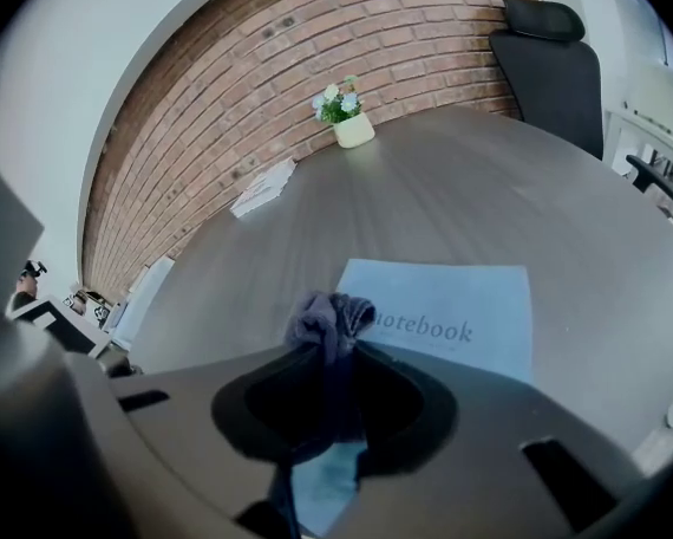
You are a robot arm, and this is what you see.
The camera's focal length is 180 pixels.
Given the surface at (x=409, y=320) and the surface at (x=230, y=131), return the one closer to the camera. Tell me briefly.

Should be the surface at (x=409, y=320).

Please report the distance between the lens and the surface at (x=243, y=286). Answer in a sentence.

The surface at (x=243, y=286) sits about 25.4cm away.

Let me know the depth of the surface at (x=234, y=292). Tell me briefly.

Looks like 25.6cm.

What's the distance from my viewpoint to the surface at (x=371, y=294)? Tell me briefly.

Looks like 14.8cm.

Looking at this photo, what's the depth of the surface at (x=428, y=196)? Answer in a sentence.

The depth is 20.0cm.

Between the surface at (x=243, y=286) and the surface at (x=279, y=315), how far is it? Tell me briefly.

Just about 10.2cm.

